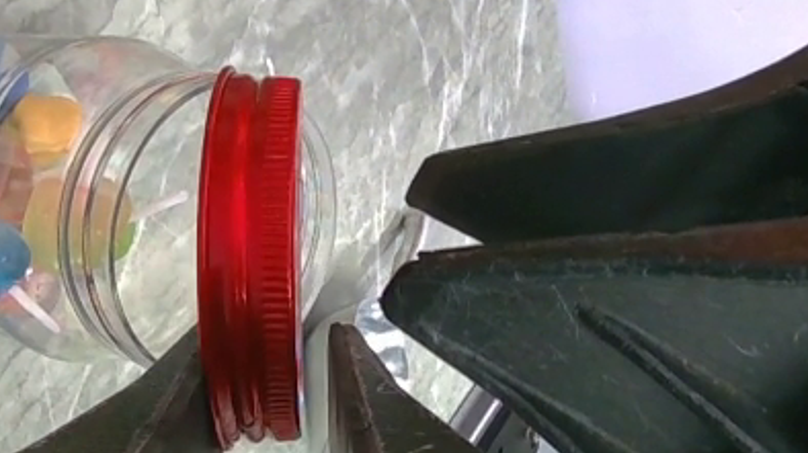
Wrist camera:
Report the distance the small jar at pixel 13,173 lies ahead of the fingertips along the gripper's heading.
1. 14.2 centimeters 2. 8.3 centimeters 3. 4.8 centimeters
3

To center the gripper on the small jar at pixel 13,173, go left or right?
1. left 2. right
1

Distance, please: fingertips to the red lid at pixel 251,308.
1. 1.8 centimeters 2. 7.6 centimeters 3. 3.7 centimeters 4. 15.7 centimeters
3

